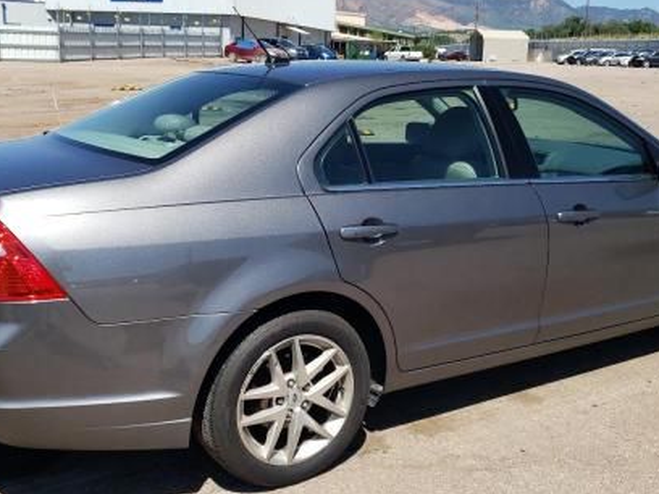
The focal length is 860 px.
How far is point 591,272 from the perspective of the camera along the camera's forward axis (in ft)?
14.0

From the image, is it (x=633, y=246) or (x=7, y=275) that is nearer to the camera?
(x=7, y=275)

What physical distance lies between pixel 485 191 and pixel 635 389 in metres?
1.54

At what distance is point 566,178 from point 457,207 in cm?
78

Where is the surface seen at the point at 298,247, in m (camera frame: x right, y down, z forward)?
(-0.12, 0.00, 3.28)

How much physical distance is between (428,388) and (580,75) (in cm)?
4709

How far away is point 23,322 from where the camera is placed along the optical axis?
2900mm

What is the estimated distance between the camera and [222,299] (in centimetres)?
312

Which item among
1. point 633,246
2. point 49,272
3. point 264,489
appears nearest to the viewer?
point 49,272

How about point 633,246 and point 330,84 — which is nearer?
point 330,84

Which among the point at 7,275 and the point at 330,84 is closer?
the point at 7,275

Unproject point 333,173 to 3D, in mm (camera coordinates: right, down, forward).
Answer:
(17, -297, 3493)

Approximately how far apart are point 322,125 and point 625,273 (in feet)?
6.24

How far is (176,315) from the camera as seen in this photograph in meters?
3.06

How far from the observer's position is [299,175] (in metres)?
3.39

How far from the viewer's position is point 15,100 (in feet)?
70.5

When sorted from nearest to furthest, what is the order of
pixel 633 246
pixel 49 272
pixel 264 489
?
pixel 49 272
pixel 264 489
pixel 633 246

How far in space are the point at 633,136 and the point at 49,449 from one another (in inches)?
129

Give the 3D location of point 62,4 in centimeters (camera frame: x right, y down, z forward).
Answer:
(-2303, -2094, 7516)

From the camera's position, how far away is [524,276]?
398 cm

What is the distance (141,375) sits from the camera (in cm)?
306

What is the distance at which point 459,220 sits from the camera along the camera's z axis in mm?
3732

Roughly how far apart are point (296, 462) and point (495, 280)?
1211mm
